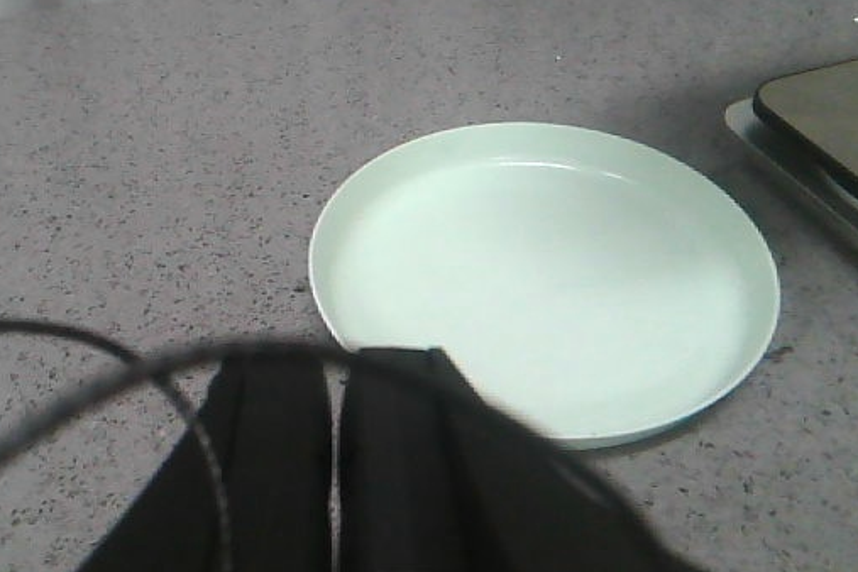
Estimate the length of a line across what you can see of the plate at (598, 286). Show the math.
Actual size: about 18.1 cm
Opposite edges: (348, 181), (756, 361)
Size in pixels = sqrt((756 - 348)^2 + (361 - 181)^2) = 446 px
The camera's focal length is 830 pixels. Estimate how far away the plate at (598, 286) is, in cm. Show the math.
Depth = focal length * actual size / size in pixels = 830 * 18.1 / 446 = 33.7 cm
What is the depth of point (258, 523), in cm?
7.7
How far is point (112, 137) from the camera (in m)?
0.462
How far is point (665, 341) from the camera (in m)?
0.318
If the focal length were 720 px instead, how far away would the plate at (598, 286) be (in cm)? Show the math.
Depth = focal length * actual size / size in pixels = 720 * 18.1 / 446 = 29.2 cm
